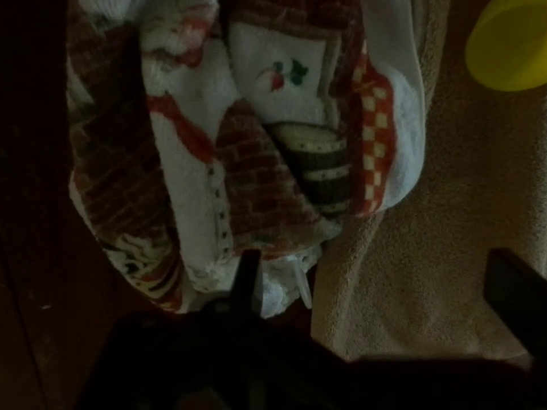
- farthest of point (274, 192) and point (107, 231): point (107, 231)
- estimated depth of point (425, 260): 394 millimetres
- point (90, 268) camera distance: 301 millimetres
